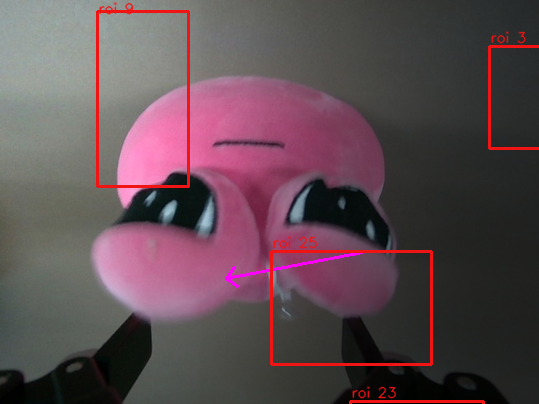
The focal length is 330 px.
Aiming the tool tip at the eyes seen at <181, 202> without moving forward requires 1.1 inches left and 2.5 inches up.
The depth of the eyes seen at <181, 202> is 5.3 inches.
